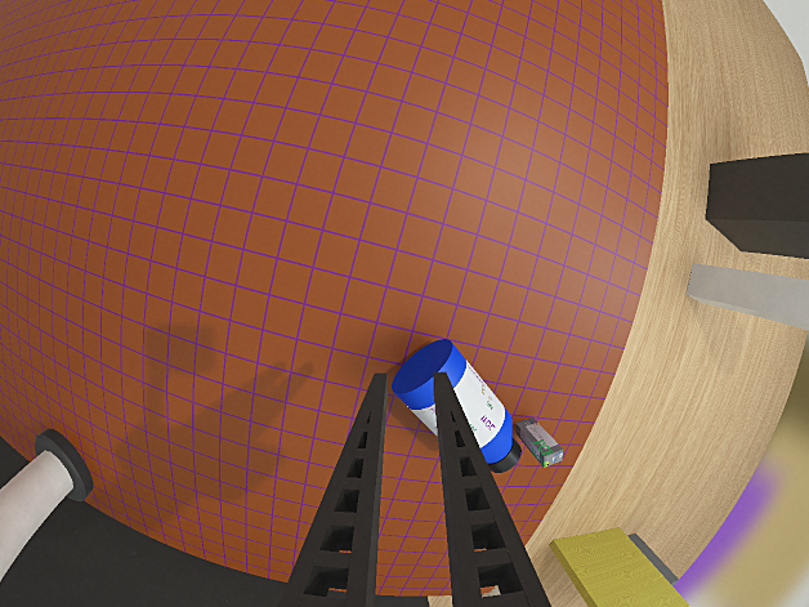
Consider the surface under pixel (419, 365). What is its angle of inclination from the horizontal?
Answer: 90 deg
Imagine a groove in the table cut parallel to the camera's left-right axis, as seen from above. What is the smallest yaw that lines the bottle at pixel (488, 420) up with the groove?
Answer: 51 deg
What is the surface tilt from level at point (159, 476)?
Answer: 0 deg
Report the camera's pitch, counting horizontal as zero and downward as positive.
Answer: 77 deg
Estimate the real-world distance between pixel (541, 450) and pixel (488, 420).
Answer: 57 mm
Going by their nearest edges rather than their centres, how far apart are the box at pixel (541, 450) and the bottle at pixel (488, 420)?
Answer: 7 mm
